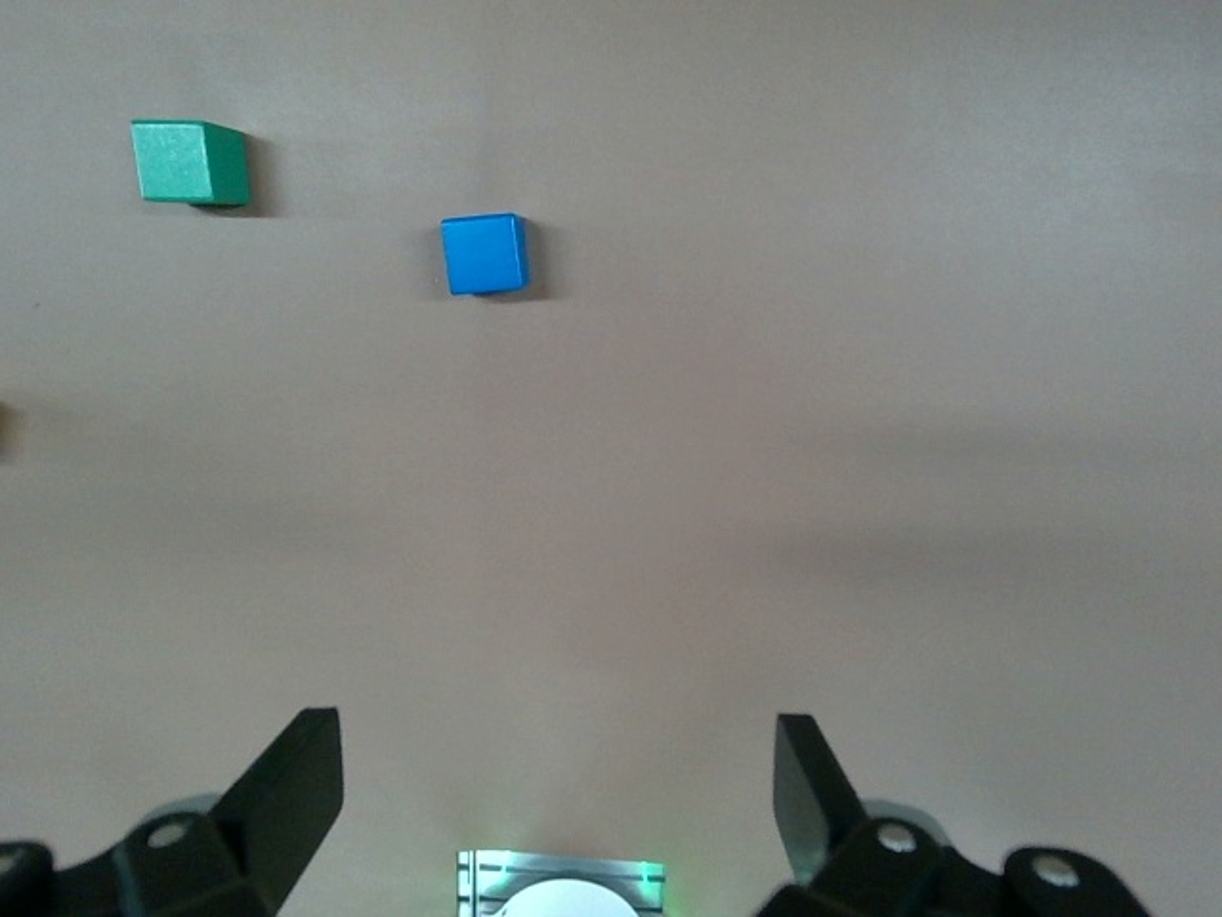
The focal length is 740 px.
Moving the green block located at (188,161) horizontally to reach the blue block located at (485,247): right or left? Right
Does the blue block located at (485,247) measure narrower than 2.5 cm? No
